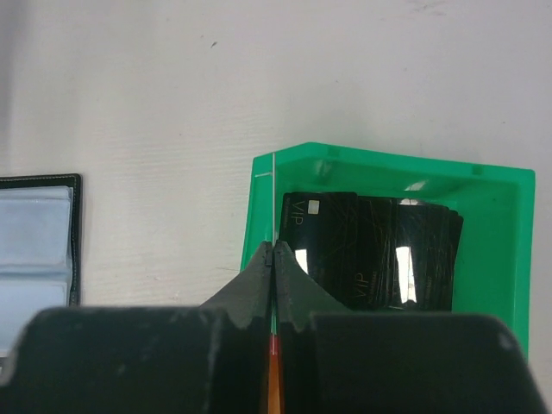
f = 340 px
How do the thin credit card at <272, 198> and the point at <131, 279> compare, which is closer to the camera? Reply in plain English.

Looking at the thin credit card at <272, 198> and the point at <131, 279>, the camera sits closer to the thin credit card at <272, 198>.

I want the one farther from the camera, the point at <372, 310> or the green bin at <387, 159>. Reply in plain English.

Ranking the point at <372, 310> and the green bin at <387, 159> by depth, the farther comes out as the point at <372, 310>.

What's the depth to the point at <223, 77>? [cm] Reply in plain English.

Measured from the camera, the point at <223, 77> is 30.2 centimetres away.

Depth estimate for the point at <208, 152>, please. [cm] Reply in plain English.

Seen from the camera, the point at <208, 152> lies at a depth of 29.4 centimetres.

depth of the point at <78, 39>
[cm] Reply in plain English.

The point at <78, 39> sits 30.9 centimetres from the camera.

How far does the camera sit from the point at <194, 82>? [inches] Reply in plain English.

Measured from the camera, the point at <194, 82> is 11.9 inches away.

